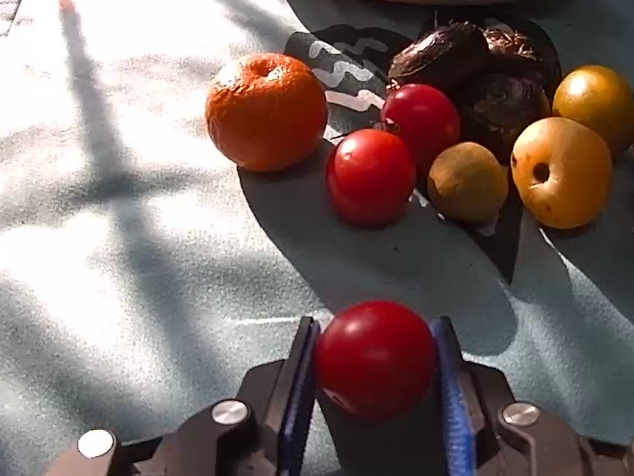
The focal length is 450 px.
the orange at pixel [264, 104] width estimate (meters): 0.044
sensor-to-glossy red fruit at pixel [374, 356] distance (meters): 0.101
